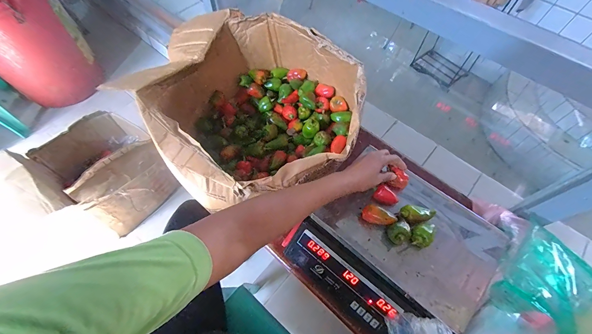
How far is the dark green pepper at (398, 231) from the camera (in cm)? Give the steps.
Edges: (387, 238), (410, 227)
Actual span ≈ 5.0 cm
Apparent span = sqrt((410 - 387)^2 + (238 - 227)^2) = 25 px
Focal length ≈ 270 px
Depth = focal length * actual span / apparent span = 270 * 5.0 / 25 = 54.0 cm
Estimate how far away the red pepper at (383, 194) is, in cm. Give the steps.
Edges: (376, 188), (397, 202)
Actual span ≈ 5.3 cm
Apparent span = sqrt((397 - 376)^2 + (202 - 188)^2) = 25 px
Depth = focal length * actual span / apparent span = 270 * 5.3 / 25 = 57.2 cm
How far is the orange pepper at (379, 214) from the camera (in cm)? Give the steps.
Edges: (362, 209), (392, 223)
Actual span ≈ 6.7 cm
Apparent span = sqrt((392 - 362)^2 + (223 - 209)^2) = 33 px
Depth = focal length * actual span / apparent span = 270 * 6.7 / 33 = 54.8 cm
